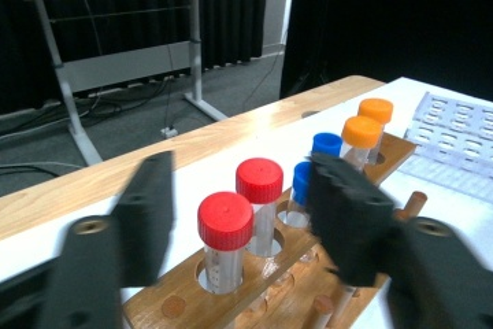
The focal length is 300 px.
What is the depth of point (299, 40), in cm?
143.2
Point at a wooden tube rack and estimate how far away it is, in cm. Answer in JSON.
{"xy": [174, 305], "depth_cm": 12.9}
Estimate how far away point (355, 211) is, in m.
0.072
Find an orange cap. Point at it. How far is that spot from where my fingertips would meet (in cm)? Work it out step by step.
Where the fingertips would meet: pixel (240, 182), depth ≈ 11.2 cm
Orange cap: pixel (362, 129), depth ≈ 17.4 cm
Ahead = object depth - fingertip depth = 17.4 - 11.2 = 6.2 cm
Right of the fingertips ≈ 7.7 cm
Down from the fingertips ≈ -2.7 cm
Straight-line distance = √(ahead² + right² + down²) = √(6.2² + 7.7² + (-2.7)²) = 10.2 cm
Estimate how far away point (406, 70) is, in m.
1.108
